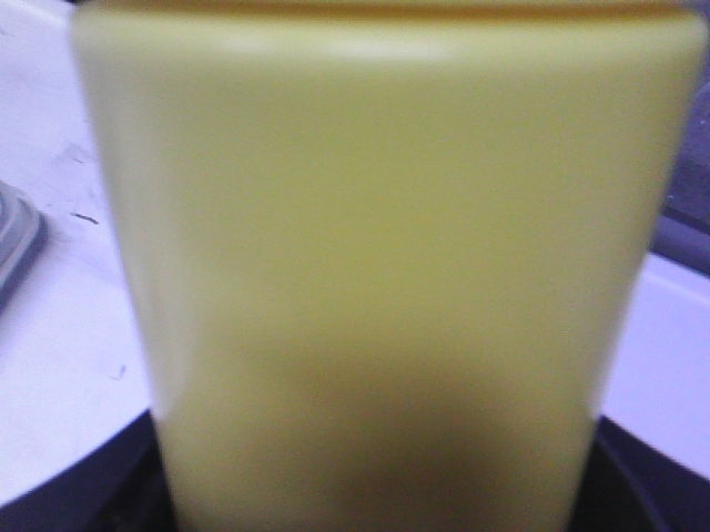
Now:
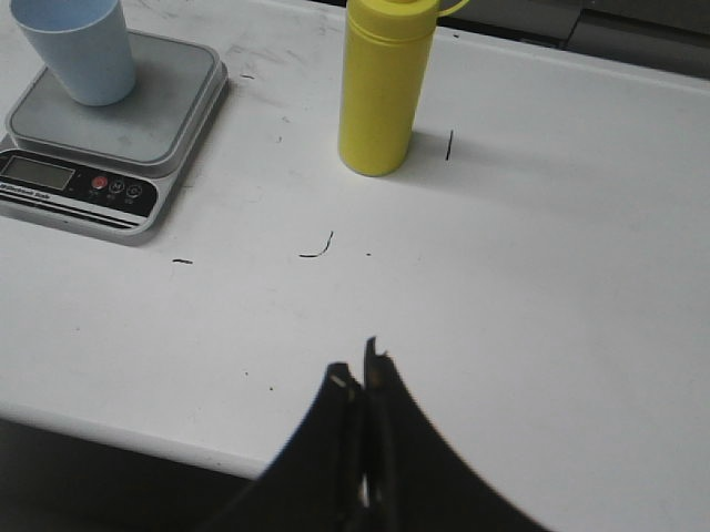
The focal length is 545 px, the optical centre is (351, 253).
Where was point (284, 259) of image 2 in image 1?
out of view
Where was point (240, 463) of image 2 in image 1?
out of view
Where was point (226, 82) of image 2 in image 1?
[41, 228]
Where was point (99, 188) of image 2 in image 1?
out of view
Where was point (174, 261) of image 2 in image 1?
out of view
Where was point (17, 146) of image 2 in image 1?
out of view
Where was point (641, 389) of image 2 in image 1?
out of view
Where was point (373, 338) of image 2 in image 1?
out of view
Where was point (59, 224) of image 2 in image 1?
out of view
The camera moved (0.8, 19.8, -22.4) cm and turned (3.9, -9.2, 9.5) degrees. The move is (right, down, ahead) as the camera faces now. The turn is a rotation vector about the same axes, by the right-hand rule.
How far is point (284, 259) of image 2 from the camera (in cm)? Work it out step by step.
Same point in image 1: out of view, so can't triangulate
Estimated depth ≈ 44.3 cm
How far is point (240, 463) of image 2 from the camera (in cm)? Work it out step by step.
Same point in image 1: out of view, so can't triangulate
Estimated depth ≈ 36.4 cm
